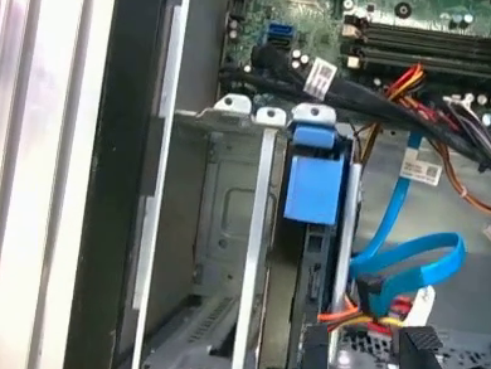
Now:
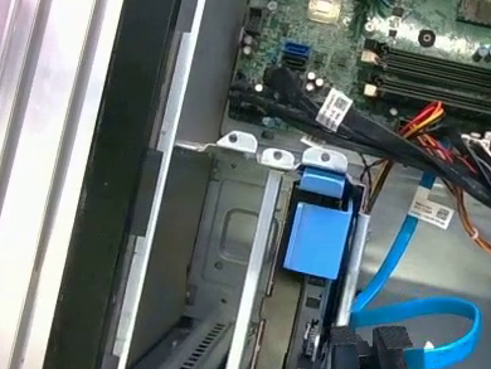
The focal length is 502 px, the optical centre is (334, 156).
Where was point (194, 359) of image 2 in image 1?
[207, 325]
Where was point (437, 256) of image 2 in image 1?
[430, 217]
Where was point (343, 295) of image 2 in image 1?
[341, 240]
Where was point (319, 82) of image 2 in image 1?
[304, 59]
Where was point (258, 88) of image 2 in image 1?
[247, 69]
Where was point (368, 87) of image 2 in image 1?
[351, 59]
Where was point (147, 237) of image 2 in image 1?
[156, 198]
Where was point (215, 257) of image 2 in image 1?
[219, 236]
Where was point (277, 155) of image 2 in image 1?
[270, 113]
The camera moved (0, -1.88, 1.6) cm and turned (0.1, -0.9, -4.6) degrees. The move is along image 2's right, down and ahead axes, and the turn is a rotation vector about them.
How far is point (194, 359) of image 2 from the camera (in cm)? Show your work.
In image 1: (207, 325)
Lens distortion: small
Corrected for the turn = (207, 325) rotated by (-0.1, 0.9, 4.6) degrees = (202, 315)
Shift in y = 315 - 359 = -44 px
Pixels from centre = 315 - 156 = 159 px
Depth = (focal length · move down - pixels from centre · move ahead) / shift = (502 · (-1.88) - 159 · 1.6) / (-44) = (-943.76 - 254.4) / (-44) = -1198.16 / (-44) = 27.2 cm
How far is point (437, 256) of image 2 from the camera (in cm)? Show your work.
In image 1: (430, 217)
Lens distortion: small
Corrected for the turn = (430, 217) rotated by (-0.1, 0.9, 4.6) degrees = (433, 226)
Shift in y = 226 - 256 = -30 px
Pixels from centre = 226 - 156 = 70 px
Depth = (focal length · move down - pixels from centre · move ahead) / shift = (502 · (-1.88) - 70 · 1.6) / (-30) = (-943.76 - 112) / (-30) = -1055.76 / (-30) = 35.2 cm
